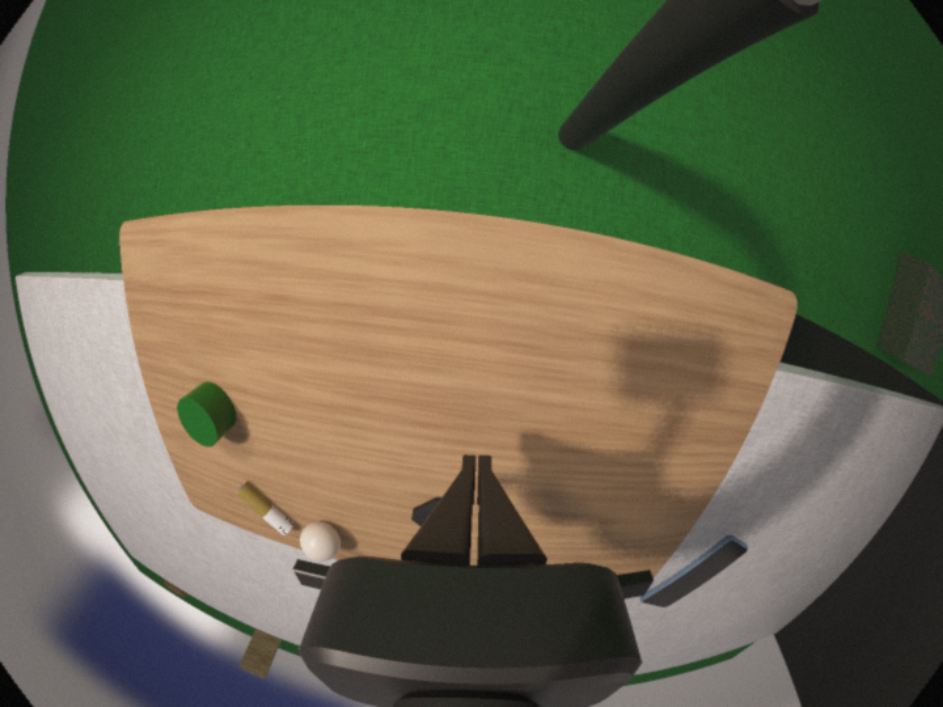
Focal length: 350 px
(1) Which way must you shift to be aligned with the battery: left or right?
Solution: Left.
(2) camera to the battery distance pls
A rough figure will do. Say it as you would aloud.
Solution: Twenty-eight centimetres.
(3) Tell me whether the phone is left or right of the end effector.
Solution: Right.
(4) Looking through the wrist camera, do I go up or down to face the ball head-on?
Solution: Down.
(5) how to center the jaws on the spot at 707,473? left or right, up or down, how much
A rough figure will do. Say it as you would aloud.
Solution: Twenty centimetres right and seven centimetres down.
